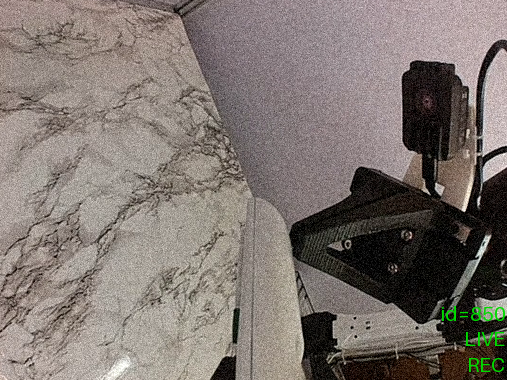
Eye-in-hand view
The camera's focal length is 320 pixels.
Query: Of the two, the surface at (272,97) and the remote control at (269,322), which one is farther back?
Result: the surface at (272,97)
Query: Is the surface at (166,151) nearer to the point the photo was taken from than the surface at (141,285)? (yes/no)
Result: no
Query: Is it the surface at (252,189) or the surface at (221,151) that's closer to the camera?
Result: the surface at (221,151)
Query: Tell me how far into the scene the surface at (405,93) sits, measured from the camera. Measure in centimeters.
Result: 16.6 centimeters
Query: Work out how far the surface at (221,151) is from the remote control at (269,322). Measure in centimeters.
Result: 60.8 centimeters
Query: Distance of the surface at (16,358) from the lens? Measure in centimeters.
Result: 23.4 centimeters
